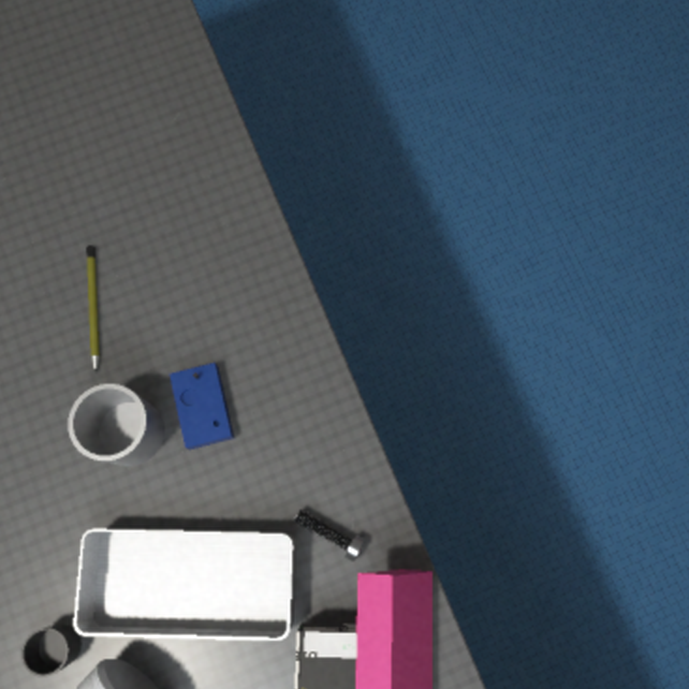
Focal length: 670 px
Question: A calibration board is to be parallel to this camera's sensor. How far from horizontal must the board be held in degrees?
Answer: ~16°

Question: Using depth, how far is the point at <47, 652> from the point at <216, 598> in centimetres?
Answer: ~16.6 centimetres

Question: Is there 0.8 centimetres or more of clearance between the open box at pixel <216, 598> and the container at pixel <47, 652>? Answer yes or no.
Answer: yes

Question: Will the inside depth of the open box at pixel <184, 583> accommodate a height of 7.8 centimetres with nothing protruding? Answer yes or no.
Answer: no

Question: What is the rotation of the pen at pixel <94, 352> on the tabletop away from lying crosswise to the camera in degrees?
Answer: ~84°

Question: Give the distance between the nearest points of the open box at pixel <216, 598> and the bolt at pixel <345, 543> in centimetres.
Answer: ~1.2 centimetres

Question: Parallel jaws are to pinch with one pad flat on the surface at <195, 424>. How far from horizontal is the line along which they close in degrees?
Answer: ~90°

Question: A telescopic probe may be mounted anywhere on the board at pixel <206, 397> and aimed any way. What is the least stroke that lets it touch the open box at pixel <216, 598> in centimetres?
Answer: ~8.1 centimetres

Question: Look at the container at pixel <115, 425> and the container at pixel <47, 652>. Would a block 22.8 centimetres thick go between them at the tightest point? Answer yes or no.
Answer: no

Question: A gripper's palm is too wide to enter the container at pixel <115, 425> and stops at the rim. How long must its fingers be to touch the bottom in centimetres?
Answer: ~6.3 centimetres

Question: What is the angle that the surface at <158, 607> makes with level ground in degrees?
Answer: ~0°

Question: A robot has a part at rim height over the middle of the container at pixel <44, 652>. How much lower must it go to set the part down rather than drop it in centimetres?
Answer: ~2.9 centimetres

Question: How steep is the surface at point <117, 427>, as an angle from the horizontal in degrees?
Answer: ~0°

